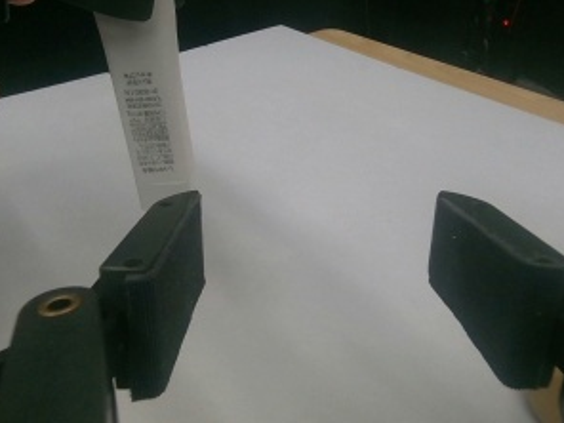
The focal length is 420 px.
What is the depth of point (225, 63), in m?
0.463
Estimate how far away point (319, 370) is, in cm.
18.3
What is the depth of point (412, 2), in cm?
134.6
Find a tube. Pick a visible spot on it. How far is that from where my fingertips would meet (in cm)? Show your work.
Where the fingertips would meet: pixel (307, 218), depth ≈ 11.2 cm
Tube: pixel (151, 109), depth ≈ 13.6 cm
Ahead = object depth − fingertip depth = 13.6 − 11.2 = 2.4 cm
Right of the fingertips ≈ -5.0 cm
Down from the fingertips ≈ -3.4 cm
Straight-line distance = √(ahead² + right² + down²) = √(2.4² + (-5.0)² + (-3.4)²) = 6.5 cm
